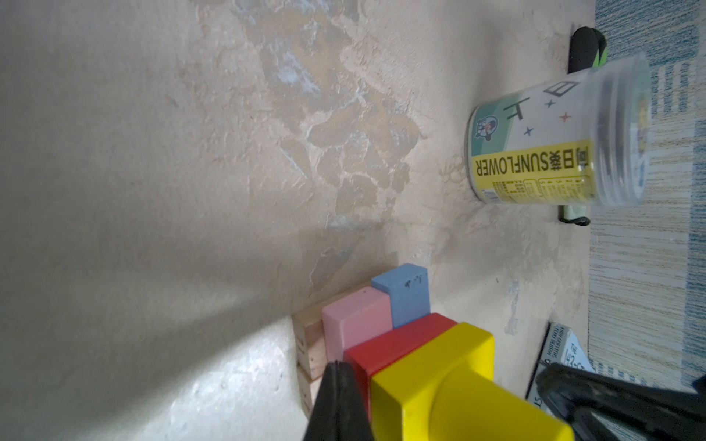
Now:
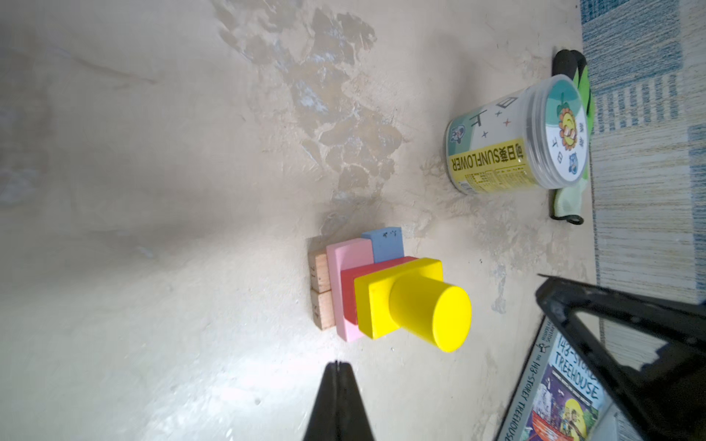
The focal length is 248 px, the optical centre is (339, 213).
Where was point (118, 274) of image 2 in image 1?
out of view
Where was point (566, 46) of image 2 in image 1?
[583, 23]
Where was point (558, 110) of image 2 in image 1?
[638, 102]
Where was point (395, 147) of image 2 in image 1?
[410, 147]
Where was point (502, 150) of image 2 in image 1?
[554, 155]
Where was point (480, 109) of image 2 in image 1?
[517, 96]
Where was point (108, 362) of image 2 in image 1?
out of view
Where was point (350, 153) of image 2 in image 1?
[352, 156]
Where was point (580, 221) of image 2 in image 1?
[586, 222]
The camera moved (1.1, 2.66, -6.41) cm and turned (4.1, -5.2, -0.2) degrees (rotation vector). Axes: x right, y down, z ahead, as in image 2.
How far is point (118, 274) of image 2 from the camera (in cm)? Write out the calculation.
In image 1: out of view, so can't triangulate
Depth by eye ≈ 13.1 cm
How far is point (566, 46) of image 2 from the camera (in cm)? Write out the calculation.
In image 1: (583, 23)
Lens distortion: small, but non-square pixels can throw off triangulation
Depth by eye ≈ 40.5 cm
